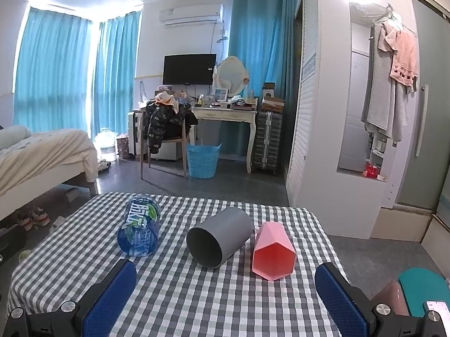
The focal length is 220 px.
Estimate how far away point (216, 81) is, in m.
2.38
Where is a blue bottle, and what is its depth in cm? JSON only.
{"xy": [138, 232], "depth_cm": 30.8}
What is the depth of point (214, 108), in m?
2.21
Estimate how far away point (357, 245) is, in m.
1.23
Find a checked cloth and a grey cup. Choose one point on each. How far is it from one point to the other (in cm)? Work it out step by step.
Checked cloth: pixel (225, 326), depth ~ 23.0 cm
Grey cup: pixel (218, 237), depth ~ 29.8 cm
Offset across the image ~ 10.3 cm
Depth offset = 29.8 - 23.0 = 6.8 cm
Straight-line distance = sqrt(offset across the image**2 + depth offset**2) = sqrt(10.3**2 + 6.8**2) = 12.3 cm
